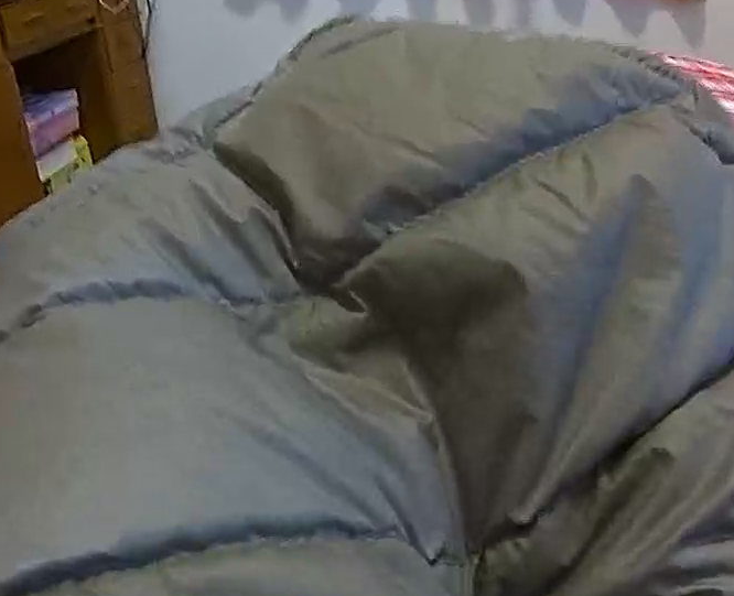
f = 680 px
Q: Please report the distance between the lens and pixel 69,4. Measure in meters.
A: 1.66 metres.
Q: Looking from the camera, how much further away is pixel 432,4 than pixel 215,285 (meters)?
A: 1.95 metres.
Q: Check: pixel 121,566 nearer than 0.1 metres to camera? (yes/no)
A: Yes.
